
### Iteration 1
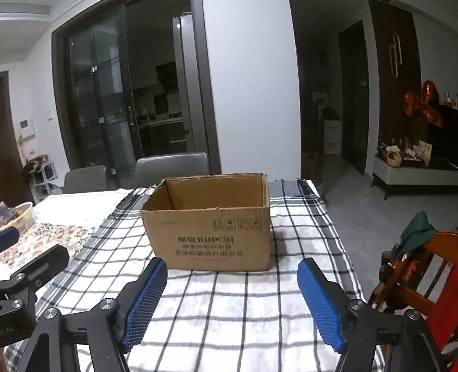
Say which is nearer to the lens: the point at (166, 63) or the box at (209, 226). box at (209, 226)
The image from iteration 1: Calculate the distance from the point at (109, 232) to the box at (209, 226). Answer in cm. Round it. 40
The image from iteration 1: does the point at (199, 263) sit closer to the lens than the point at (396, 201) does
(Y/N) Y

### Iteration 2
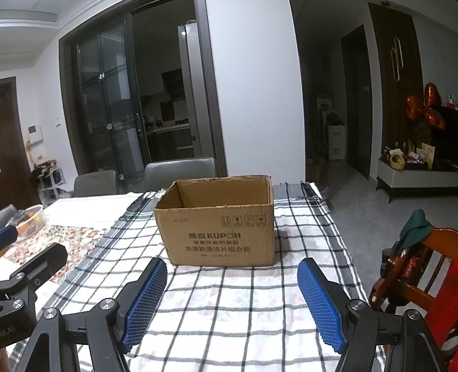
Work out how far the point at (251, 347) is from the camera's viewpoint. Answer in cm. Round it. 26
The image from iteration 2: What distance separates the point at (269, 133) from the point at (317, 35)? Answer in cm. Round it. 273
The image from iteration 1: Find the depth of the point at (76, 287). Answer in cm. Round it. 37
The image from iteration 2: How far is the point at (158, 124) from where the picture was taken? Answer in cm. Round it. 392
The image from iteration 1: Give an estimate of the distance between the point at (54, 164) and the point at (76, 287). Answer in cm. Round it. 213
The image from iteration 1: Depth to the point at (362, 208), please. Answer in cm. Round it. 180
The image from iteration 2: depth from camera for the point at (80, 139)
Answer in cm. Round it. 182
